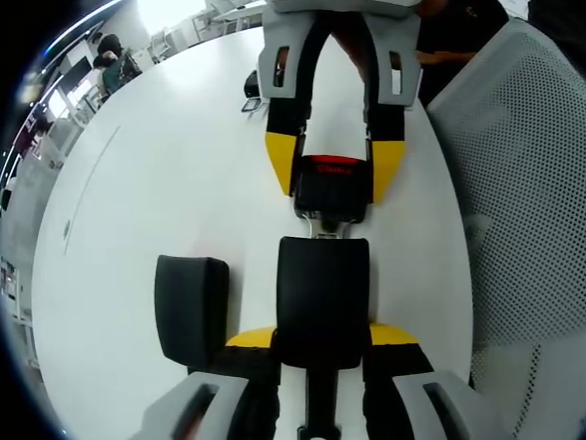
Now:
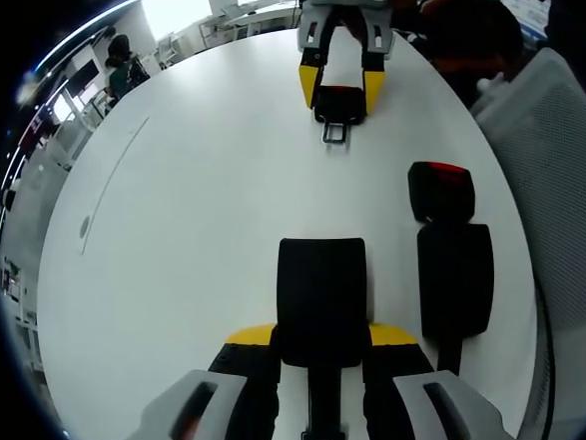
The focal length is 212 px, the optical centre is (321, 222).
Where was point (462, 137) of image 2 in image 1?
hidden
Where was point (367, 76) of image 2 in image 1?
moved
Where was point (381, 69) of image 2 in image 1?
moved
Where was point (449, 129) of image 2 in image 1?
hidden
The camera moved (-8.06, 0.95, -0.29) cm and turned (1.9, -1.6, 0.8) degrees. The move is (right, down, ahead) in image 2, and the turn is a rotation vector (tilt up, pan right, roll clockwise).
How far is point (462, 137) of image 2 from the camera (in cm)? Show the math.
In image 1: hidden, so can't triangulate
Depth by eye ≈ 18.9 cm
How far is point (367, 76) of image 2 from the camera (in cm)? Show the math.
In image 1: it moved, so can't triangulate
Depth by eye ≈ 16.7 cm
